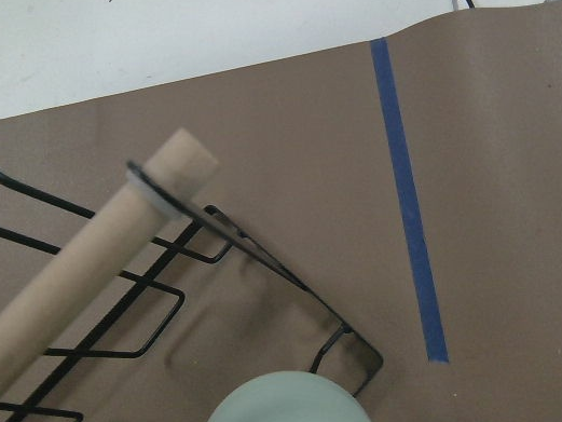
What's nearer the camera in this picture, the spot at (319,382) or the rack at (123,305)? the spot at (319,382)
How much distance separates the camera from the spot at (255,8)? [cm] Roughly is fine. ~47 centimeters
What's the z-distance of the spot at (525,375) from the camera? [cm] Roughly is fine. ~25 centimeters
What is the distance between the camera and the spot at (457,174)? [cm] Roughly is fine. ~29 centimeters
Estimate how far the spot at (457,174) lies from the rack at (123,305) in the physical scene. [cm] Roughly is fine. ~21 centimeters
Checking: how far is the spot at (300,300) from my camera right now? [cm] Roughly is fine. ~28 centimeters
